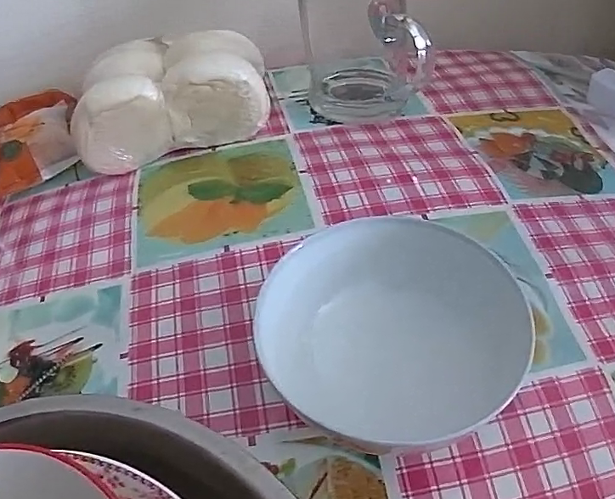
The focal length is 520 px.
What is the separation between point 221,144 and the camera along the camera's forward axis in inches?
16.03

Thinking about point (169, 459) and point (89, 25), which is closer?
point (169, 459)

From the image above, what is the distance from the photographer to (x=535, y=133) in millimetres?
400

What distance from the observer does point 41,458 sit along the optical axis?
0.125 m

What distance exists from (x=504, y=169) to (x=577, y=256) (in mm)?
88

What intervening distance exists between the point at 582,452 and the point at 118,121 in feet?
1.180

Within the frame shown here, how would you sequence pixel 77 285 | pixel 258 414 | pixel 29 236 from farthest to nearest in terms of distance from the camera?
1. pixel 29 236
2. pixel 77 285
3. pixel 258 414

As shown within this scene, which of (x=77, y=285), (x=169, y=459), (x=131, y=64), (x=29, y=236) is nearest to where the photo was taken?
(x=169, y=459)

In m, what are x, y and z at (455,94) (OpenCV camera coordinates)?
(0.134, -0.145, 0.448)

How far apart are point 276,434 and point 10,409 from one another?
0.121m

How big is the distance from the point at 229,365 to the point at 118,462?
100 mm

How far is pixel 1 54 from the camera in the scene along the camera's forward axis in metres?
0.465

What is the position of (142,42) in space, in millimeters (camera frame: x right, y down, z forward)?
(-134, -190, 422)

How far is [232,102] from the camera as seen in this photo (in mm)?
379

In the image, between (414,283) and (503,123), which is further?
(503,123)

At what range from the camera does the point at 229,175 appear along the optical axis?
1.230 ft

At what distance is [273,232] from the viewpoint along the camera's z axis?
1.075ft

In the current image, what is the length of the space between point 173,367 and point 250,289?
6.3cm

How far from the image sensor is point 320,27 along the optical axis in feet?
1.227

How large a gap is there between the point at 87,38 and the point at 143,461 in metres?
0.470

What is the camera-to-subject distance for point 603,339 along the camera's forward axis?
256 millimetres

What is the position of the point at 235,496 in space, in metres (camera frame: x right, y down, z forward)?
(-0.022, 0.077, 0.151)

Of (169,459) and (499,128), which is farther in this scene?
(499,128)
